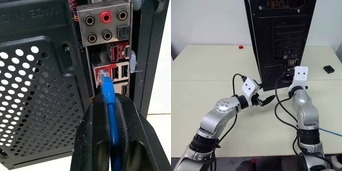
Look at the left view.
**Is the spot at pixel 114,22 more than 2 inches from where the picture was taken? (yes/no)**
yes

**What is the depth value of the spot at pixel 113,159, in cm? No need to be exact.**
6

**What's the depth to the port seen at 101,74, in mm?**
127

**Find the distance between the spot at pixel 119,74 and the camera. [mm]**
134

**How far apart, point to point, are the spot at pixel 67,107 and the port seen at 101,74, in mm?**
50

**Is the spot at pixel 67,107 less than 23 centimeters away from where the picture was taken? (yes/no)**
yes

